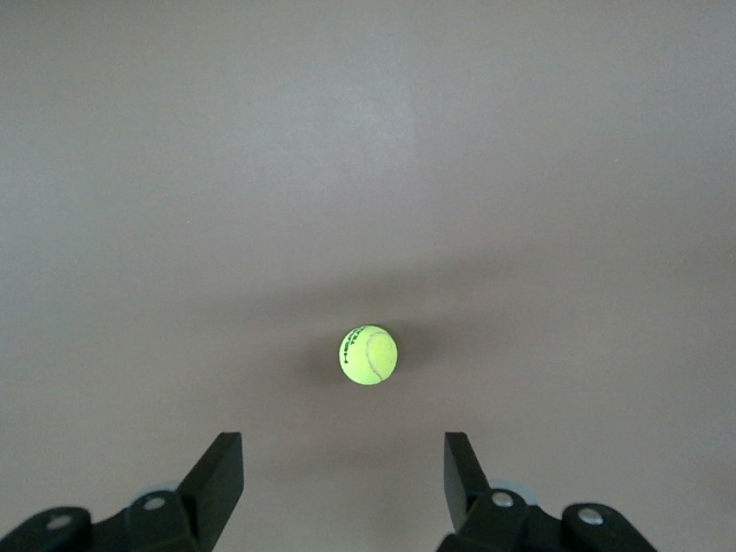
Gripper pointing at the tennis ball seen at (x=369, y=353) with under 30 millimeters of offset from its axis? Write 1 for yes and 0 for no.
0
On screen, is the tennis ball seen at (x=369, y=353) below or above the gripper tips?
above
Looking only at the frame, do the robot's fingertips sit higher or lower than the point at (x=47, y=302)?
lower
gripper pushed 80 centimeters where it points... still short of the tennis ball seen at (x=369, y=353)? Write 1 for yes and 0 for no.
0
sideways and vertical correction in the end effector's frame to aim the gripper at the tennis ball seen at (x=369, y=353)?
right by 8 millimeters / down by 43 millimeters
